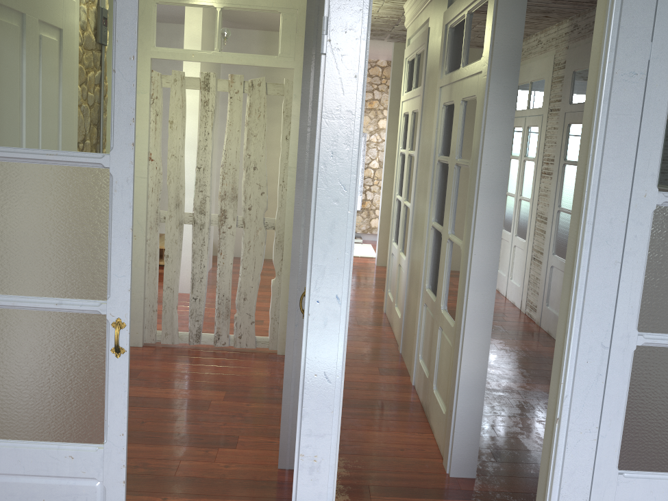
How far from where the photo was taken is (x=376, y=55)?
932 centimetres

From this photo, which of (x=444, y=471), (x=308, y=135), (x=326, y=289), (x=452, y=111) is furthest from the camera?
(x=452, y=111)

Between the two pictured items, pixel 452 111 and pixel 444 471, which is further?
pixel 452 111

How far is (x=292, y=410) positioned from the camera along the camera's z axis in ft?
10.3

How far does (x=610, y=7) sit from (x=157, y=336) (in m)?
4.02

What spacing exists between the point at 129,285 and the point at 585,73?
189 inches

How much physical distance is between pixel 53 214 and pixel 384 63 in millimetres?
8726

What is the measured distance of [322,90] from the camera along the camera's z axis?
5.58 ft

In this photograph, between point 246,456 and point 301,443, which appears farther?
point 246,456

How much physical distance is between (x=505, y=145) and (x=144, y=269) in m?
2.92

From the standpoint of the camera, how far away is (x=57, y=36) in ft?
5.42

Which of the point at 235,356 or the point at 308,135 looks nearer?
the point at 308,135

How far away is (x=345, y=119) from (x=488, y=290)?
1642mm

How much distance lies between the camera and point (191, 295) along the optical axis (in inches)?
186

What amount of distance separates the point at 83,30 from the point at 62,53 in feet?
0.29

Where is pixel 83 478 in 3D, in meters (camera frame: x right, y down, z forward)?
(-0.77, 0.70, 1.90)

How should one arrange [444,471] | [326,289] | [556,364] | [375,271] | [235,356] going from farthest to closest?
[375,271], [235,356], [444,471], [556,364], [326,289]

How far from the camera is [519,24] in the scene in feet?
9.21

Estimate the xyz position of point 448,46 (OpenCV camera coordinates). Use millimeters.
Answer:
(742, -1319, 3870)

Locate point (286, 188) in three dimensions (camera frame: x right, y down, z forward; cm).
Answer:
(-36, -47, 459)

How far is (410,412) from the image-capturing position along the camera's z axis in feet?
12.9

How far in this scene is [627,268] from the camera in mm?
1810

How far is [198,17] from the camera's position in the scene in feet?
19.0
